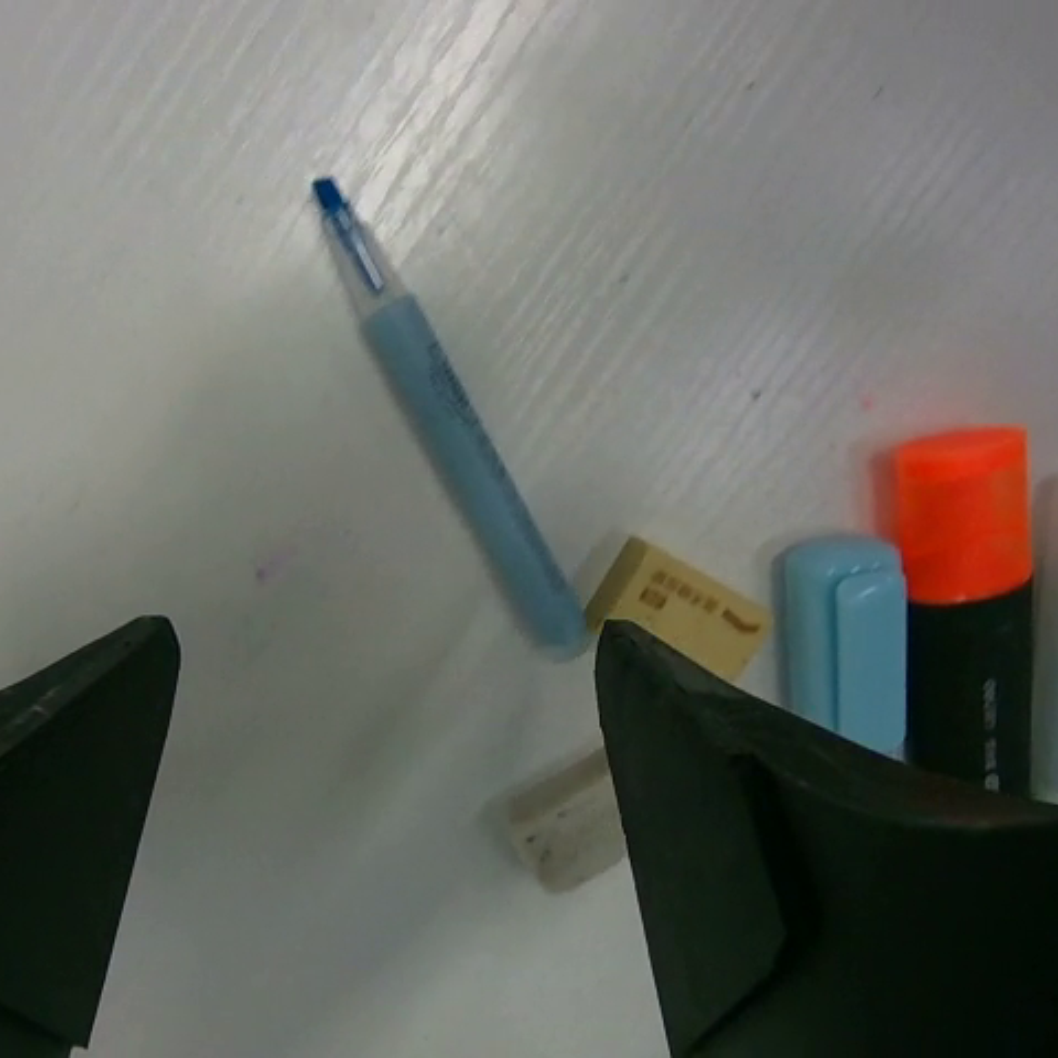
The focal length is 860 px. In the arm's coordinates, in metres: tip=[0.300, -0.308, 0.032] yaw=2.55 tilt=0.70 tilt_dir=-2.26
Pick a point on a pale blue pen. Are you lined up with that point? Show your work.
Pale blue pen: pixel (397, 331)
Where the gripper would land, going straight down: (376, 591)
Offset right in the image ≈ 0.004 m
Offset up in the image ≈ 0.051 m
Image right, in the arm's axes = (cos(yaw), sin(yaw)) = (cos(2.55), sin(2.55)) = (-0.830, 0.558)
Image up, in the arm's axes = (-sin(yaw), cos(yaw)) = (-0.558, -0.830)
Move = offset right · image right + offset up · image up = 0.004 · (-0.830, 0.558) + 0.051 · (-0.558, -0.830) = (-0.032, -0.040) m
Goal = tip + move = (0.300, -0.308) + (-0.032, -0.040) = (0.268, -0.348) m
Distance to move = √((-0.032)² + (-0.040)²) = 0.051 m
Lined up (within 0.02 m)? 0.051 ≥ 0.02, so no
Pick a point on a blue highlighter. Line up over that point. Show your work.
Blue highlighter: pixel (843, 583)
Where the gripper would land, going straight down: (376, 591)
Offset right in the image ≈ 0.094 m
Offset up in the image ≈ 0.002 m
Image right, in the arm's axes = (cos(yaw), sin(yaw)) = (cos(2.55), sin(2.55)) = (-0.830, 0.558)
Image up, in the arm's axes = (-sin(yaw), cos(yaw)) = (-0.558, -0.830)
Move = offset right · image right + offset up · image up = 0.094 · (-0.830, 0.558) + 0.002 · (-0.558, -0.830) = (-0.079, 0.051) m
Goal = tip + move = (0.300, -0.308) + (-0.079, 0.051) = (0.221, -0.257) m
Distance to move = √((-0.079)² + 0.051²) = 0.094 m
Lined up already (within 0.02 m)? 0.094 ≥ 0.02, so no
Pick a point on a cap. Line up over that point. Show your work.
Cap: pixel (962, 483)
Where the gripper would land, going straight down: (376, 591)
Offset right in the image ≈ 0.117 m
Offset up in the image ≈ 0.022 m
Image right, in the arm's axes = (cos(yaw), sin(yaw)) = (cos(2.55), sin(2.55)) = (-0.830, 0.558)
Image up, in the arm's axes = (-sin(yaw), cos(yaw)) = (-0.558, -0.830)
Move = offset right · image right + offset up · image up = 0.117 · (-0.830, 0.558) + 0.022 · (-0.558, -0.830) = (-0.109, 0.047) m
Goal = tip + move = (0.300, -0.308) + (-0.109, 0.047) = (0.191, -0.261) m
Distance to move = √((-0.109)² + 0.047²) = 0.119 m
Lined up already (within 0.02 m)? 0.119 ≥ 0.02, so no
